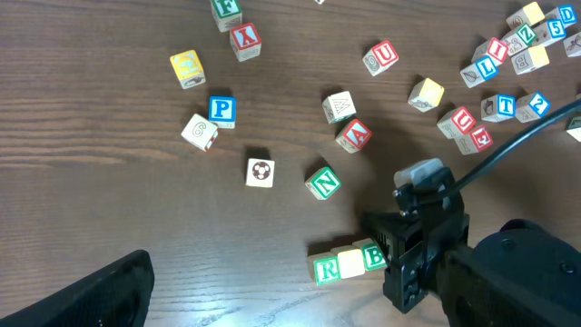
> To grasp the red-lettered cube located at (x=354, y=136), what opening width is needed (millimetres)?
33
